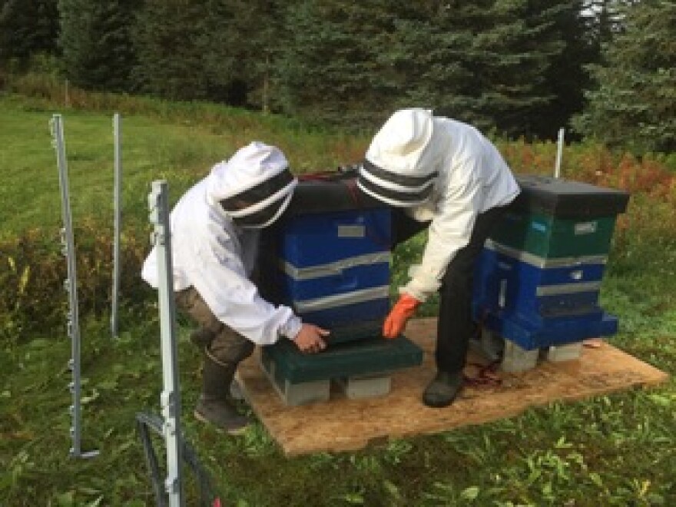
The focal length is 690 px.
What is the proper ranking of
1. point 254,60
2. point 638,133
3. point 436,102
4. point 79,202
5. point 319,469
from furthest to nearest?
1. point 254,60
2. point 436,102
3. point 638,133
4. point 79,202
5. point 319,469

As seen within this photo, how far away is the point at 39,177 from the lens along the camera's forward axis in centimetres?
955

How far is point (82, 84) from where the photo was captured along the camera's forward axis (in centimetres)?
2648

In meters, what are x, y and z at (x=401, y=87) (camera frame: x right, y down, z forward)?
(1.55, -4.06, 16.80)

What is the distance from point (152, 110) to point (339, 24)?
7.03 meters

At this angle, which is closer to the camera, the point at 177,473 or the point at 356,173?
the point at 177,473

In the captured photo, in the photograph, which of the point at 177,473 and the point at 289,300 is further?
the point at 289,300

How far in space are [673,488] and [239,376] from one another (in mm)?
2228

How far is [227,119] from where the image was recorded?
18375 mm

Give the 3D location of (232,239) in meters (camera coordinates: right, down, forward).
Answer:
(-0.50, -0.07, 3.23)

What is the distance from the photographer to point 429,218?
3.60 metres

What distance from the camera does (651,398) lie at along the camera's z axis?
12.7ft

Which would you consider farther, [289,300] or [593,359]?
[593,359]

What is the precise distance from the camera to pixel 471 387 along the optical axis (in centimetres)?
380

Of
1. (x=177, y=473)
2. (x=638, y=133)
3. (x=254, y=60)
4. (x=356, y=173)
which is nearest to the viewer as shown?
(x=177, y=473)

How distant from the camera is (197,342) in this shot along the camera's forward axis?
3.87 meters

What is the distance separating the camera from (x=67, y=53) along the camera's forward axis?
86.6 feet

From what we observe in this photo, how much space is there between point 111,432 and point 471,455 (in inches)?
69.4

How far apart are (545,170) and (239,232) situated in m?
7.06

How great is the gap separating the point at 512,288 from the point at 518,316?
0.16m

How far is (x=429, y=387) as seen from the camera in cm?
366

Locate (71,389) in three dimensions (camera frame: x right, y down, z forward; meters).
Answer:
(-1.26, 0.64, 3.23)

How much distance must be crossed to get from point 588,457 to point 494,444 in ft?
1.45
